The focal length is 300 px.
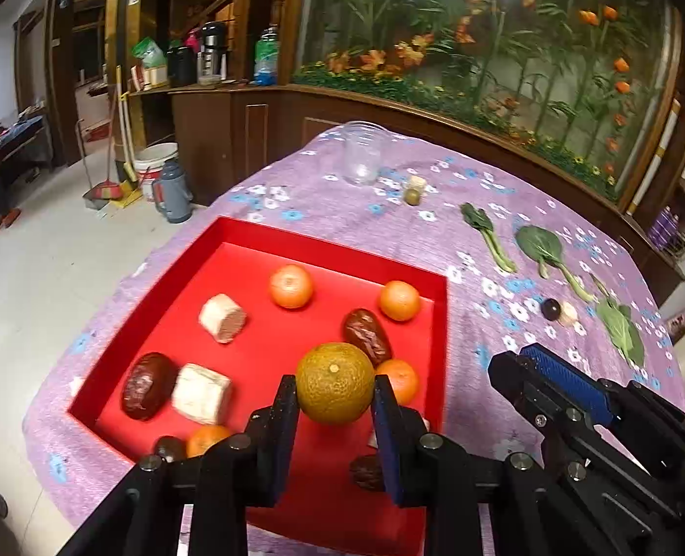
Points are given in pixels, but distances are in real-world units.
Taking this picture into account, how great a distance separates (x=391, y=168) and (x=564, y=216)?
444 millimetres

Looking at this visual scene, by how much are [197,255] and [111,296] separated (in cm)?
9.5

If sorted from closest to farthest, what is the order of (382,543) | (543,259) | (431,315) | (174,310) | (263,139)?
(382,543) < (174,310) < (431,315) < (543,259) < (263,139)

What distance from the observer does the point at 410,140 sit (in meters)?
0.647

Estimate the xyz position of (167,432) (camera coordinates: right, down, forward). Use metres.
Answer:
(-0.117, 0.101, 0.156)

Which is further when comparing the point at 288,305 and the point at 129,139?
the point at 129,139

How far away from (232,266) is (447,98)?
1309 millimetres

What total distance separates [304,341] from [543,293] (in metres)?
0.311

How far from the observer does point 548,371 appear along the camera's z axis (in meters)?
0.111

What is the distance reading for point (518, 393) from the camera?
0.100 metres

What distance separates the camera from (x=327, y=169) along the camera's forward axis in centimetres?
46.8

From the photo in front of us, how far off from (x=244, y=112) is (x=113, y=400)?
56.97 inches

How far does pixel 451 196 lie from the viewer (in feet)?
1.558

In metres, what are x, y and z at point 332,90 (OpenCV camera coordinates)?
(-0.042, -0.870, 1.194)

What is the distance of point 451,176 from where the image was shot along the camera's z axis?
542 millimetres

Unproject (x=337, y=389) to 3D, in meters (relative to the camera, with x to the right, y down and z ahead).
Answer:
(-0.002, 0.039, 0.101)

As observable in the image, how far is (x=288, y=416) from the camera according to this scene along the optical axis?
0.089 metres

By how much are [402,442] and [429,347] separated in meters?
0.179

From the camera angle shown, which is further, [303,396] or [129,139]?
[129,139]

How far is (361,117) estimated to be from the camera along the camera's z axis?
1.228m

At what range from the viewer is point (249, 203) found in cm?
35.0

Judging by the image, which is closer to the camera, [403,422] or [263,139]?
[403,422]

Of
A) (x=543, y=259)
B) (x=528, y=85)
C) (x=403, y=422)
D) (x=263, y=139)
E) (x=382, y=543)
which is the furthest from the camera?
(x=263, y=139)
